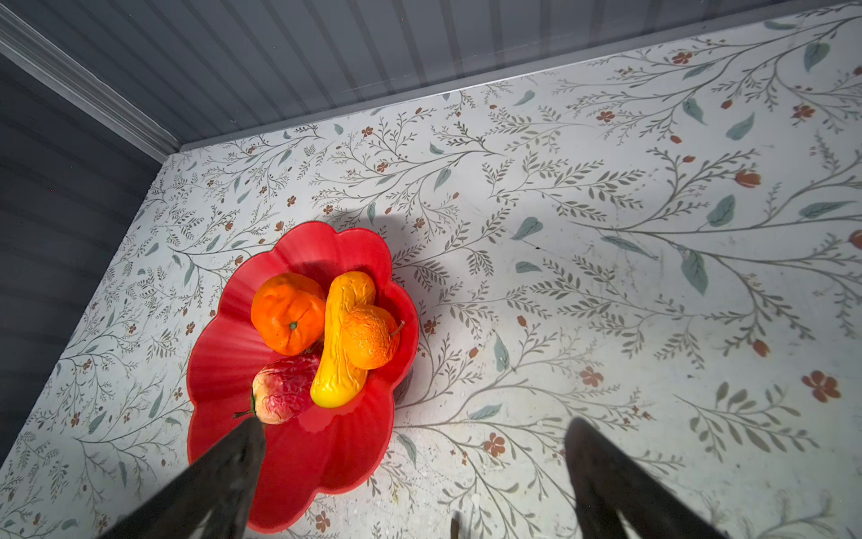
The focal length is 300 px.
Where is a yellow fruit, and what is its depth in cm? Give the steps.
Pixel: (369, 330)
Edge pixels: (342, 337), (398, 337)
Span in pixels = 398 - 342 = 56 px
Physical span: about 4.8 cm
Distance = focal length * physical span / span in pixels = 300 * 4.8 / 56 = 25.7 cm
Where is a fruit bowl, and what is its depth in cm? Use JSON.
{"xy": [327, 448], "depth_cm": 26.7}
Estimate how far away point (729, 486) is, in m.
0.187
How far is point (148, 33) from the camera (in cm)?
45.7
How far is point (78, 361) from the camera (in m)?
0.472
